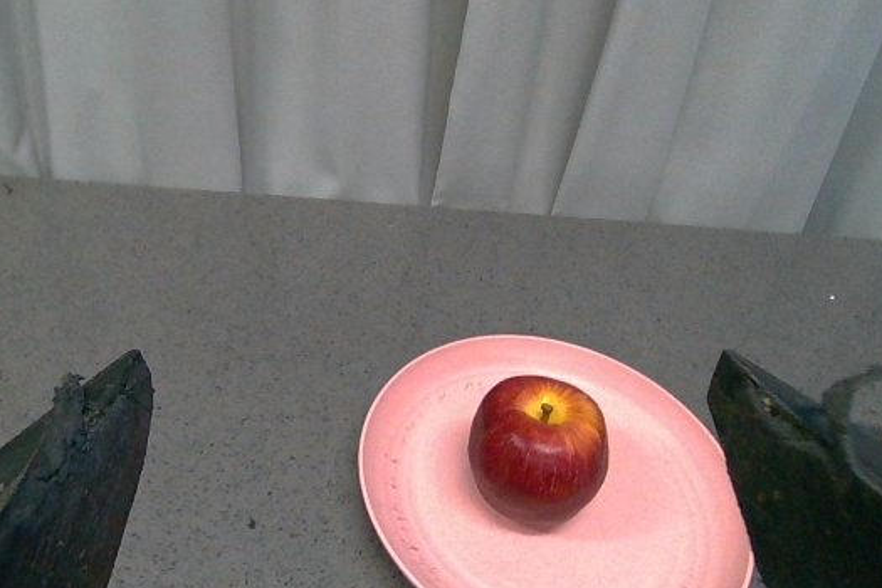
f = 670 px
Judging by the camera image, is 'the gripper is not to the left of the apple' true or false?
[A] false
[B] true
A
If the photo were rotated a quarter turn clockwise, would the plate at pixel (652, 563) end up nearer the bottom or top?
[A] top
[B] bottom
B
